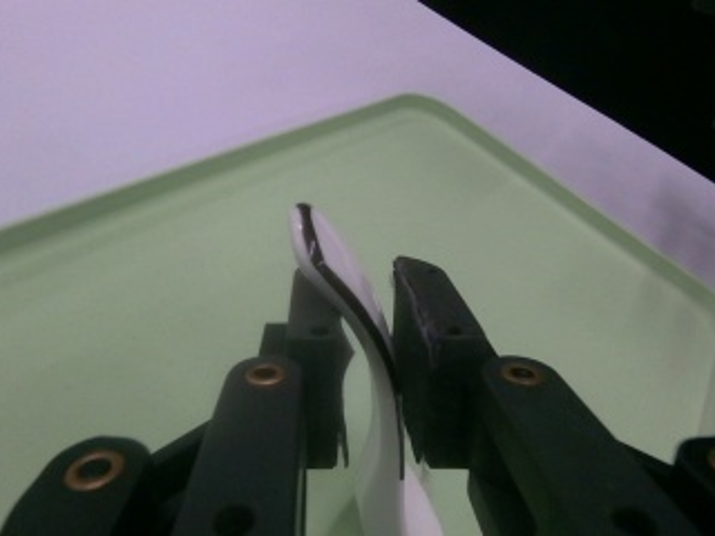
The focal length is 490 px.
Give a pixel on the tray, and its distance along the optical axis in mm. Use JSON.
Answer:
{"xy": [68, 336], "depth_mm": 161}

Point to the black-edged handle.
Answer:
[338,262]

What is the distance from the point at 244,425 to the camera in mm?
60

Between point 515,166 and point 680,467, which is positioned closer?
point 680,467

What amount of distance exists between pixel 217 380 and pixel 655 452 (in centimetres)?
19.8

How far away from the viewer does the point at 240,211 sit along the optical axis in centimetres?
23.1

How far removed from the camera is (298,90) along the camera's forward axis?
13.09 inches

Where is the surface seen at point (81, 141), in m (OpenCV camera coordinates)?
(-0.136, -0.062, 0.227)

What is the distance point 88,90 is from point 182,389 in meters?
0.19

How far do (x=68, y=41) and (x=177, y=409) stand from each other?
0.25 metres

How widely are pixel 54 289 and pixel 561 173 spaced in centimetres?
35.8

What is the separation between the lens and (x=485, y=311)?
248 mm

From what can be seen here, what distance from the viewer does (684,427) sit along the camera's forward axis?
9.68 inches

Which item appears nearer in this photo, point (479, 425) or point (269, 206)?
point (479, 425)

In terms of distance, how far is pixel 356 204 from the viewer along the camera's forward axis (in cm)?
26.7

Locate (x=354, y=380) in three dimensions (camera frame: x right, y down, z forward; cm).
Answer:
(-0.2, 4.5, 19.5)

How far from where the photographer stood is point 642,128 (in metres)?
0.78

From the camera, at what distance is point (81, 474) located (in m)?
0.05

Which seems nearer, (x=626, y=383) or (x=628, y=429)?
(x=628, y=429)
